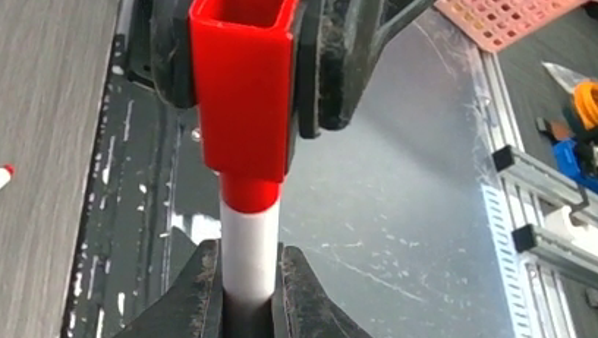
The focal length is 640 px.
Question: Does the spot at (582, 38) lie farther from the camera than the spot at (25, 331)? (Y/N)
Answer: Y

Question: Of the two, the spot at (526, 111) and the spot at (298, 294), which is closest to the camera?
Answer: The spot at (298, 294)

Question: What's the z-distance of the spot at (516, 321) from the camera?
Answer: 67.7 centimetres

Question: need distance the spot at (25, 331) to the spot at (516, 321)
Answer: 51.0 centimetres

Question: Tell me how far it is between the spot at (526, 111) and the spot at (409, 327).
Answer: 297.3 centimetres

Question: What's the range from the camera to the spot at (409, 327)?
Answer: 56.0 centimetres

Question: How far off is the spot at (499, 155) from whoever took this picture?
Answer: 81.8 centimetres

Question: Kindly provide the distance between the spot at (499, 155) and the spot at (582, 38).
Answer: 426.1 centimetres

